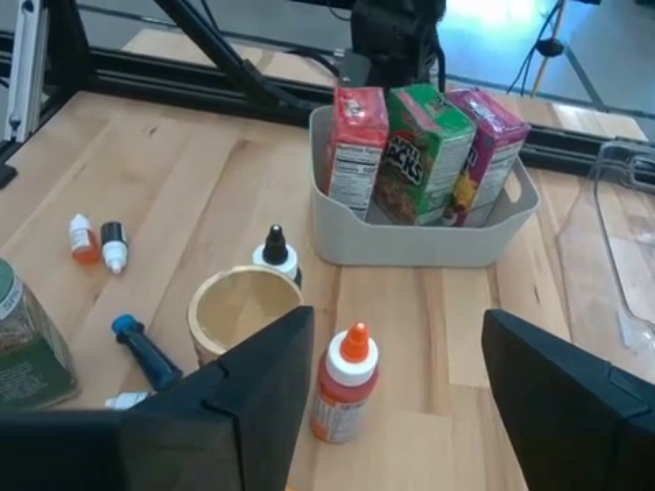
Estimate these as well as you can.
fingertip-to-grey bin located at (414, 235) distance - 0.272 meters.
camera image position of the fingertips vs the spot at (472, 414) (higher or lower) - Higher.
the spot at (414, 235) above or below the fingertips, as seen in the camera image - Above.
